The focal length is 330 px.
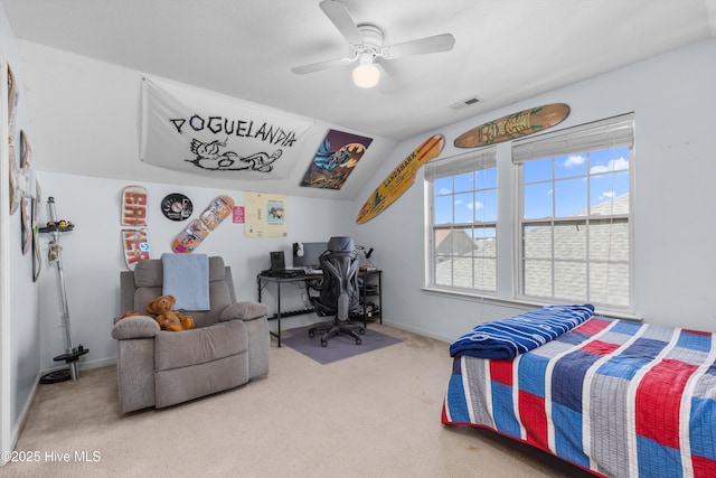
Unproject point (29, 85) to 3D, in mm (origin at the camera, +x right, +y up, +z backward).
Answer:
(-2279, 1064, -2322)

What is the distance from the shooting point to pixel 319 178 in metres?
4.26

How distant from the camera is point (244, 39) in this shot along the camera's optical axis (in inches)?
82.2

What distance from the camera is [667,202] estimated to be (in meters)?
2.34

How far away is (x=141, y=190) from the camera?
3.31 m

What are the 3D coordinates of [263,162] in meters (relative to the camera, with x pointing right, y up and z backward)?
(-1.03, 0.83, -3.66)

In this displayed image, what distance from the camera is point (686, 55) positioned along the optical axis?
2260mm

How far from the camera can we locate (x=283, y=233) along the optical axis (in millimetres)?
4324

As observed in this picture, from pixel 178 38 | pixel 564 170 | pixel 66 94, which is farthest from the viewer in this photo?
pixel 564 170

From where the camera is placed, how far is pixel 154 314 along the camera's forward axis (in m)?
2.60

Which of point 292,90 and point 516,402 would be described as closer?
point 516,402

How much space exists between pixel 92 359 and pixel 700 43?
5.31 meters

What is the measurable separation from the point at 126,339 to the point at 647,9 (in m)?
3.65

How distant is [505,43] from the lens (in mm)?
2162

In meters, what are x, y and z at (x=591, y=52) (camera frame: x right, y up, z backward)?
(1.59, 1.28, -2.29)

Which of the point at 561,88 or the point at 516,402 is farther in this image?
the point at 561,88

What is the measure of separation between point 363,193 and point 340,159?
0.83 metres

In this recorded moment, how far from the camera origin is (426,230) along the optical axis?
3992mm

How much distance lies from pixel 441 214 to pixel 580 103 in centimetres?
166

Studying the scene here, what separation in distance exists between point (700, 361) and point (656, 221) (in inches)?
46.0

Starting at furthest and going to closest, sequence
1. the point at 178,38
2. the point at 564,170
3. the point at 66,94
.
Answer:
1. the point at 564,170
2. the point at 66,94
3. the point at 178,38

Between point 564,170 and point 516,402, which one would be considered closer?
point 516,402

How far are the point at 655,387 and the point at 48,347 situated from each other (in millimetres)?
4125
